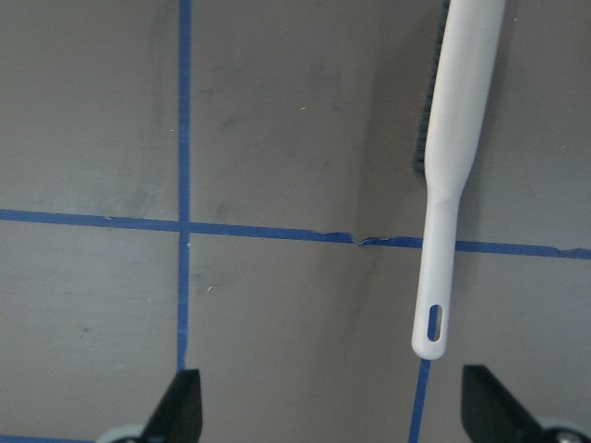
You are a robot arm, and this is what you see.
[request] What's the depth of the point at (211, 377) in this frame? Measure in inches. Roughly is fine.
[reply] 17
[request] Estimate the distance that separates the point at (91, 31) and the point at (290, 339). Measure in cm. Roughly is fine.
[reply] 32
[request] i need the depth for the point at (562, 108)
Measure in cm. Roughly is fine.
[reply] 36
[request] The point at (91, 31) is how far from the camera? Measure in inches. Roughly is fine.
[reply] 14
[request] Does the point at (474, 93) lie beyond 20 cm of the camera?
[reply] yes
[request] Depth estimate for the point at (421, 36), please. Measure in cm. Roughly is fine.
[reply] 35
